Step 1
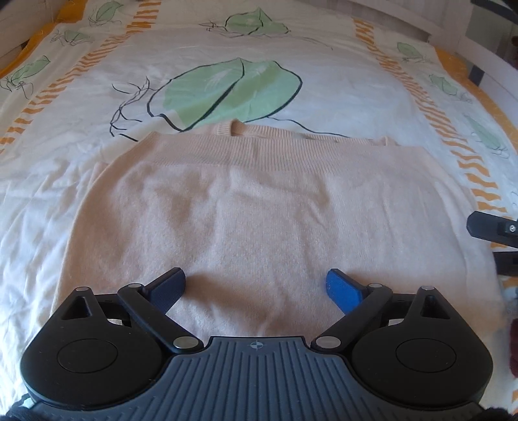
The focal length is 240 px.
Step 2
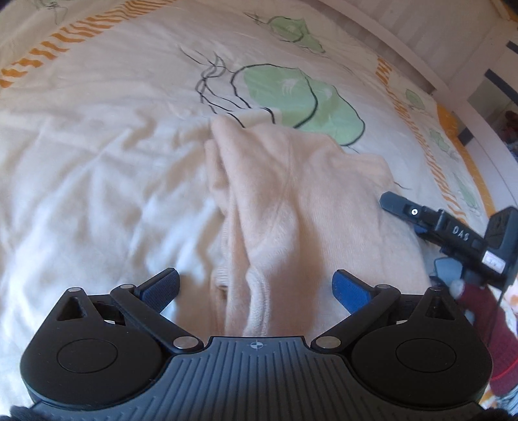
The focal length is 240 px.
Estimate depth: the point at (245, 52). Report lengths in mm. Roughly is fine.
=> 379
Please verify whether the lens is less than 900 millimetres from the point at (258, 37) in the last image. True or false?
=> True.
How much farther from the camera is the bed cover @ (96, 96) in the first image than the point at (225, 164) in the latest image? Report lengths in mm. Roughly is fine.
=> 140
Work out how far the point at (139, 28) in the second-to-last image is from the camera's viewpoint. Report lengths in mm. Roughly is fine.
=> 575
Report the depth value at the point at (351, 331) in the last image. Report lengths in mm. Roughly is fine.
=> 65
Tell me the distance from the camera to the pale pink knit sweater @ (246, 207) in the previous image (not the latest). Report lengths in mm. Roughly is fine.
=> 182
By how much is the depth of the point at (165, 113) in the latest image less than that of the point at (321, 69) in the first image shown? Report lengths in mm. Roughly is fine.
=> 187
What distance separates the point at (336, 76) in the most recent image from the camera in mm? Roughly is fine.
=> 501
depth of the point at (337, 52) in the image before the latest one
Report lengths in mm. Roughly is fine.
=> 493
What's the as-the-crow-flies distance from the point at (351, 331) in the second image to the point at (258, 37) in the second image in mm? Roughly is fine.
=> 613
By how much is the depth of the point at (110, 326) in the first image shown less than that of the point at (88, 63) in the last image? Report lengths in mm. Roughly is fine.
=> 142
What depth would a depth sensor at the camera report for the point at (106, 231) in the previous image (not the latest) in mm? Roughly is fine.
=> 154
